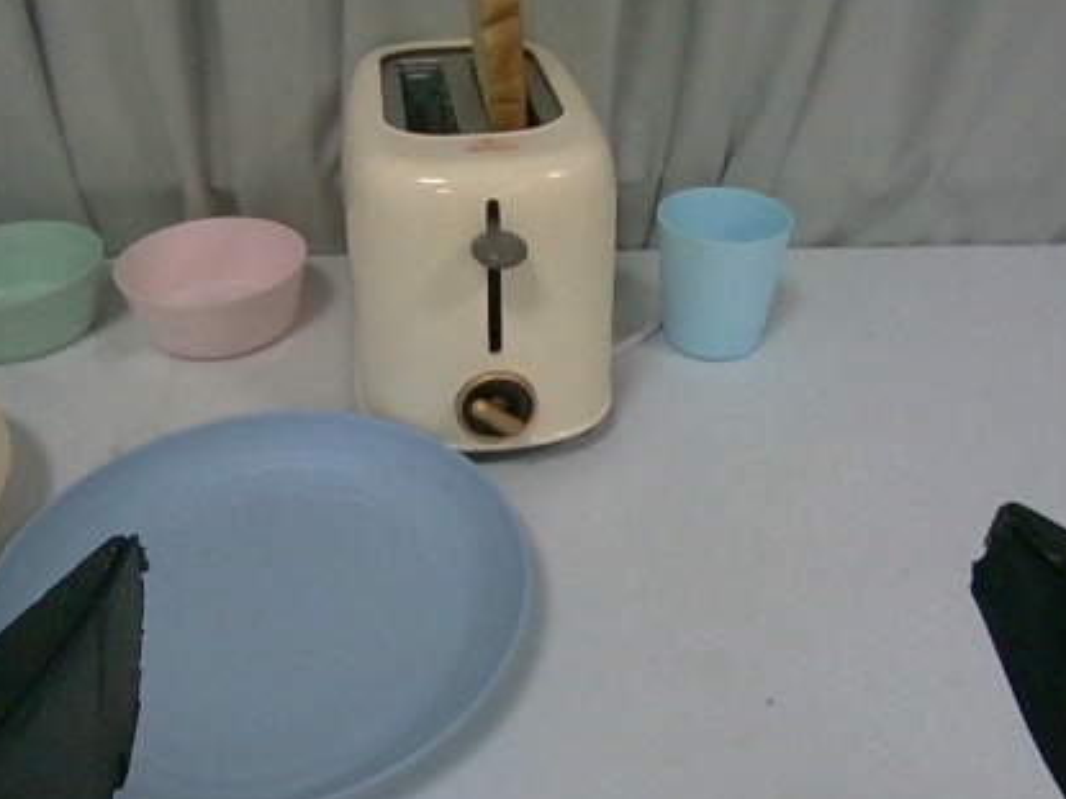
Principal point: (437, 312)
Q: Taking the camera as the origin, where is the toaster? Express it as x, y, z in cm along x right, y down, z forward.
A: [1.8, -3.9, 45.3]
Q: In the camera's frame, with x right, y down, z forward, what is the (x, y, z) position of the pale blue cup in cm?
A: [16.4, 0.4, 58.4]
